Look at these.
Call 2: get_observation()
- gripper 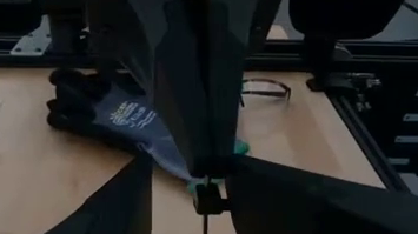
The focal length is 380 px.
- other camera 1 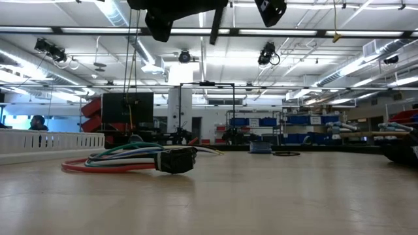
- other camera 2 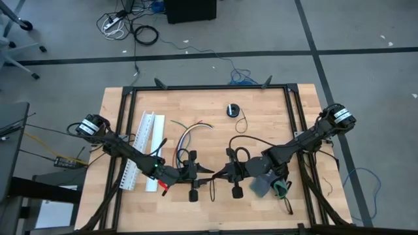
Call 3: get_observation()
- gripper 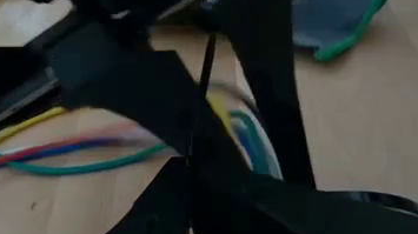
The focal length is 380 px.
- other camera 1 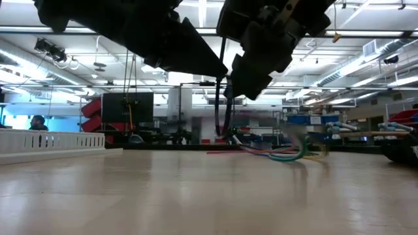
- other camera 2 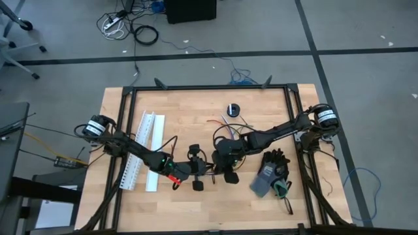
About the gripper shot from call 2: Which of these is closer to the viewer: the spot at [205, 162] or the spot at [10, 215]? That's the spot at [205, 162].
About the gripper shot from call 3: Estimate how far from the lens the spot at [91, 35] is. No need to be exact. It's roughly 4 inches from the lens.
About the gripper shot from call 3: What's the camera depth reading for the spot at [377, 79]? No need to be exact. 11 inches, roughly.
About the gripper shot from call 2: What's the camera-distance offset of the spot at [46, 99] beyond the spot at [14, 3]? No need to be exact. Just about 12 inches.
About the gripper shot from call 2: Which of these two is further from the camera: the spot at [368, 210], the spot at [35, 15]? I'd go with the spot at [35, 15].
